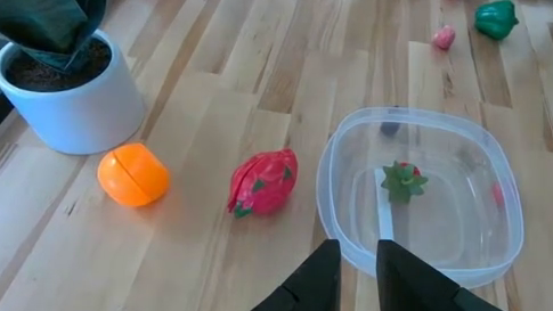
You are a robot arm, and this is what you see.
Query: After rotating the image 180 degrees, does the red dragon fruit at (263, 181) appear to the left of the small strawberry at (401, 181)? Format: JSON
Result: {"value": "no"}
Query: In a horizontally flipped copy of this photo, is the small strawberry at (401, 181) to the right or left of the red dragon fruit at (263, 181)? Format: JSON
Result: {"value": "left"}
